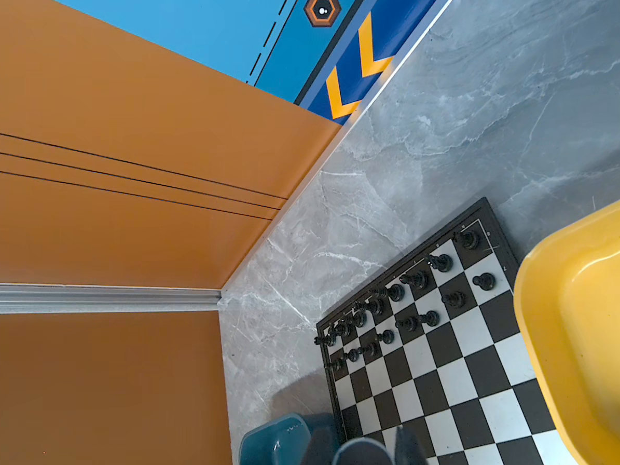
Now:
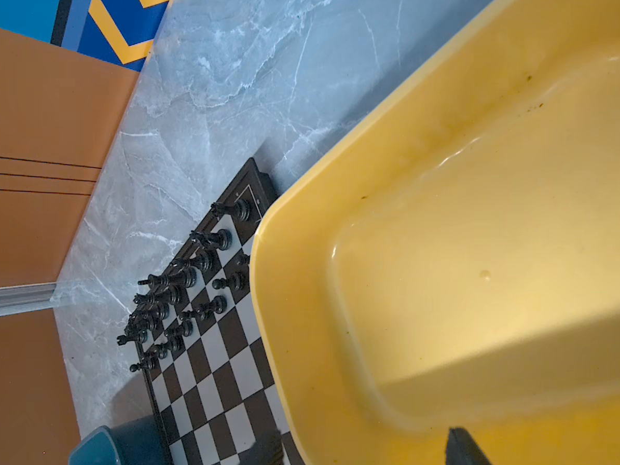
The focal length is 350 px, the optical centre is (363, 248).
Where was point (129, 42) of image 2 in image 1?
[343, 102]
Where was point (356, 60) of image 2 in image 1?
[605, 123]
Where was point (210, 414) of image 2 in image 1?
[405, 417]
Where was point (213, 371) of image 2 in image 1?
[414, 377]
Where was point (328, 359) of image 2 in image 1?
[571, 375]
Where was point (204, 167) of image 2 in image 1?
[413, 203]
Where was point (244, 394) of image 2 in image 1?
[452, 401]
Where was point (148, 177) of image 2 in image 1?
[346, 208]
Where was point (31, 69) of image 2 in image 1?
[274, 121]
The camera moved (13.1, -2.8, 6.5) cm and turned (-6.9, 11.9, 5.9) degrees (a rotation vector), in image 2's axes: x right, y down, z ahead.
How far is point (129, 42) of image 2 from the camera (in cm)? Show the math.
Same point in image 1: (343, 102)
Lens distortion: small, but non-square pixels can throw off triangulation
Depth ≈ 45.3 cm
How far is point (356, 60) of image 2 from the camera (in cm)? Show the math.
Same point in image 1: (605, 123)
Lens distortion: small, but non-square pixels can throw off triangulation
Depth ≈ 24.4 cm
